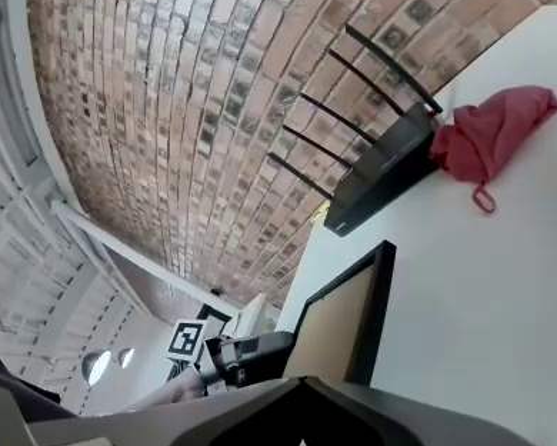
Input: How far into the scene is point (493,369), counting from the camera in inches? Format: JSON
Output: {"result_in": 2.8}
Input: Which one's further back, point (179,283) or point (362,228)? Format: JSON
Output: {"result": "point (179,283)"}
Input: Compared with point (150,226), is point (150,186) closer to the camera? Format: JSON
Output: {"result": true}
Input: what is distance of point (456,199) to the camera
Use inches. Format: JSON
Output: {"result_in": 7.4}
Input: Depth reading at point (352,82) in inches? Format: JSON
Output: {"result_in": 18.4}
